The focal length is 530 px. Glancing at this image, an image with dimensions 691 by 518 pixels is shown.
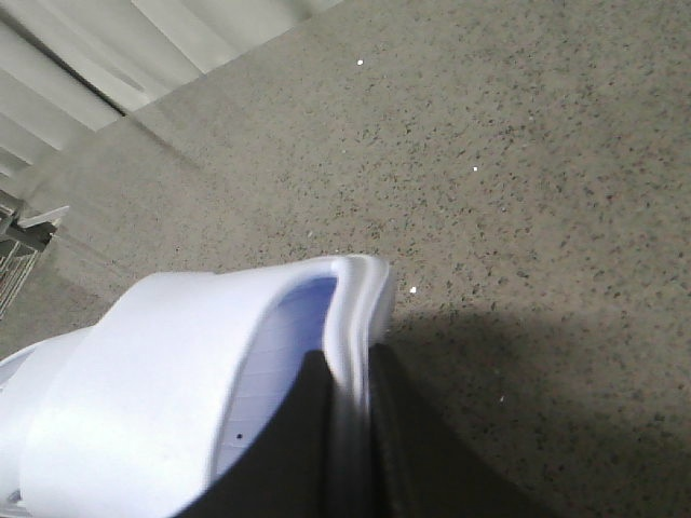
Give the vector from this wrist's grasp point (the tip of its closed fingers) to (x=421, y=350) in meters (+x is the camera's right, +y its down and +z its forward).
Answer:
(0.034, 0.018, 0.138)

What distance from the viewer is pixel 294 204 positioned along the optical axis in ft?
1.313

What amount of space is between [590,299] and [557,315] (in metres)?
0.014

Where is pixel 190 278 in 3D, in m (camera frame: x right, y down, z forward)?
(-0.051, 0.010, 0.168)

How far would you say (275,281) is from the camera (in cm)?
14.5

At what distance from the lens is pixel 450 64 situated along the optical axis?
14.58 inches

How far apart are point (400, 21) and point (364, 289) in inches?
15.33

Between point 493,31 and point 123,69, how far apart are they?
1.908 feet

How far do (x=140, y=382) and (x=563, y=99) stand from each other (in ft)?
0.828

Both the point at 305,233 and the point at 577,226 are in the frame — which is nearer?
the point at 577,226

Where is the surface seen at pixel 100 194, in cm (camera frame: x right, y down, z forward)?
(-33.3, -7.1, 71.3)

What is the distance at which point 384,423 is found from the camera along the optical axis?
0.083m

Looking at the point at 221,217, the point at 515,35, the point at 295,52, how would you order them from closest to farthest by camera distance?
the point at 515,35, the point at 221,217, the point at 295,52

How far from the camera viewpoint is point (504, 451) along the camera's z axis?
0.676ft

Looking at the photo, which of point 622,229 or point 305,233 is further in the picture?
point 305,233

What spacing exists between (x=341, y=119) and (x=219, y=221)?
0.453 feet

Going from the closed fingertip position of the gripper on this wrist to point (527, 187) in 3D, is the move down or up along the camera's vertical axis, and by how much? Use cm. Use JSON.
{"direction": "up", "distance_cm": 6.3}

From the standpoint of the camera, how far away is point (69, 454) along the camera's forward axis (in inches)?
5.51

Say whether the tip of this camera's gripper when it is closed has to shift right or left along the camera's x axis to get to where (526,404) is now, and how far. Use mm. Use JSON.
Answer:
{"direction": "right", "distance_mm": 69}

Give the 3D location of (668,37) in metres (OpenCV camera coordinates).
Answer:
(0.159, -0.105, 0.266)

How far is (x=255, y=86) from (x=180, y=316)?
1.542 ft

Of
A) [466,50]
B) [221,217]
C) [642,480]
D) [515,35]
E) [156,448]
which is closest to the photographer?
[156,448]

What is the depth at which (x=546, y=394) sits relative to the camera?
208 millimetres

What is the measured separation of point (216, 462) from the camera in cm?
12.3

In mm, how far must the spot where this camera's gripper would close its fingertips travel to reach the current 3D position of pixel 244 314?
41

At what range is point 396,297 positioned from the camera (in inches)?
11.19

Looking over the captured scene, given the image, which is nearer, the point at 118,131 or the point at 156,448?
the point at 156,448
